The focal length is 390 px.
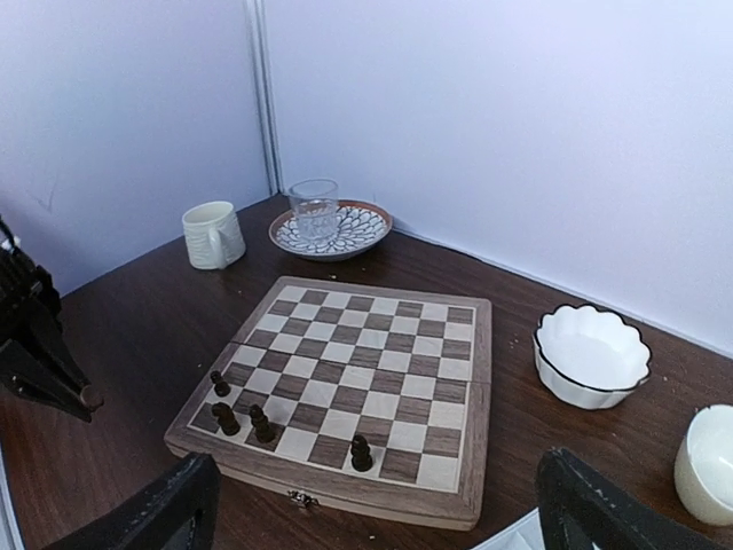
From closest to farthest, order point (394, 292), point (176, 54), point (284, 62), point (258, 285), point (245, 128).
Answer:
point (394, 292) → point (258, 285) → point (176, 54) → point (284, 62) → point (245, 128)

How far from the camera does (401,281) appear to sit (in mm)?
561

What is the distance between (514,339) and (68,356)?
17.72 inches

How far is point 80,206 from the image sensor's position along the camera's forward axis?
585 mm

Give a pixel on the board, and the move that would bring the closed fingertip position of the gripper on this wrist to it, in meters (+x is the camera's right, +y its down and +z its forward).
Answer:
(356,367), offset (-0.017, 0.042, 0.295)

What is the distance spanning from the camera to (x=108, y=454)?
307mm

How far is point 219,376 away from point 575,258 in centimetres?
49.4

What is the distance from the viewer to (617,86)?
1.251ft

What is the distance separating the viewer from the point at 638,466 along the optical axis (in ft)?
0.911

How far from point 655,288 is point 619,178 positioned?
0.542ft

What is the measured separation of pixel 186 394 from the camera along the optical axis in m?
0.384

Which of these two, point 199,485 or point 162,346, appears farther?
point 162,346

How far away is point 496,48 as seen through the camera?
1.522 feet

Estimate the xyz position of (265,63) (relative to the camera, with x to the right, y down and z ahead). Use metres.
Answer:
(-0.241, -0.470, 0.770)

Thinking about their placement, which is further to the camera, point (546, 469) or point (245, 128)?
point (245, 128)

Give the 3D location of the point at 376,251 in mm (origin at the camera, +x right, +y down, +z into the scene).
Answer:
(7, -33, 637)

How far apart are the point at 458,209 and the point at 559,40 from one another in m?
0.314

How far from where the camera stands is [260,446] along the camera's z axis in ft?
1.009
